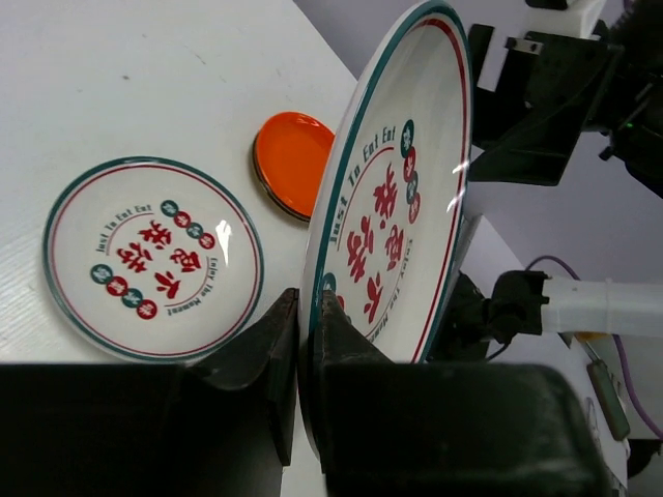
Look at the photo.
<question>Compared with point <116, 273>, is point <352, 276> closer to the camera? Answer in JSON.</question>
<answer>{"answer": true}</answer>
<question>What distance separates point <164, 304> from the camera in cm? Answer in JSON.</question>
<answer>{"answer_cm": 37.5}</answer>
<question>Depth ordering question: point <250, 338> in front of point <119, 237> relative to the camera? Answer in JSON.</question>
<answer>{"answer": true}</answer>
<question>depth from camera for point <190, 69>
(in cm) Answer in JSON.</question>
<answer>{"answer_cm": 50.3}</answer>
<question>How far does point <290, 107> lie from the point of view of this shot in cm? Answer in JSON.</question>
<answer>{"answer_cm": 59.2}</answer>
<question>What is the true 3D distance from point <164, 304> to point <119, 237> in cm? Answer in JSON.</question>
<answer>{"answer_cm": 7.4}</answer>
